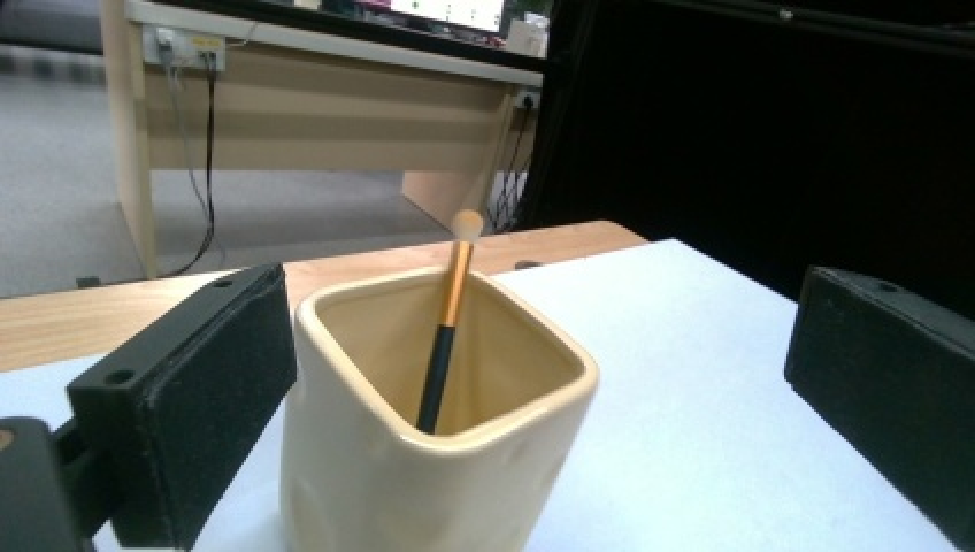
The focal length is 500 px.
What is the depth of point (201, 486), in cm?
6.5
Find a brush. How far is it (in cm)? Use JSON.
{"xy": [467, 224], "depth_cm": 21.4}
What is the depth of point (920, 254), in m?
0.96
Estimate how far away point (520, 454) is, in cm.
14.3
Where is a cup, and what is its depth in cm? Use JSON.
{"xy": [392, 488], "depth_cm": 13.1}
